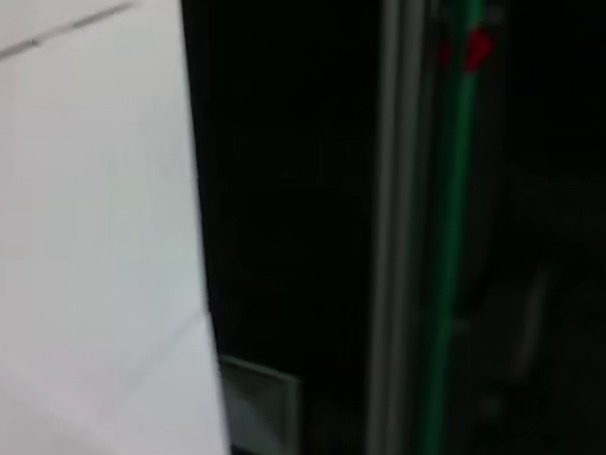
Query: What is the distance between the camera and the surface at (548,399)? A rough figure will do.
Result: about 2.6 metres
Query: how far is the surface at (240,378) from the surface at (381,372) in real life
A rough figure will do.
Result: about 0.7 metres
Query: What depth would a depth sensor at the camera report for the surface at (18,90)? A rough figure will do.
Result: about 0.6 metres
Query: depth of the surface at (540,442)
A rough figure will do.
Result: about 2.7 metres
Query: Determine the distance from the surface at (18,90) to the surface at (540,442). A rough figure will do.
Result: about 2.4 metres
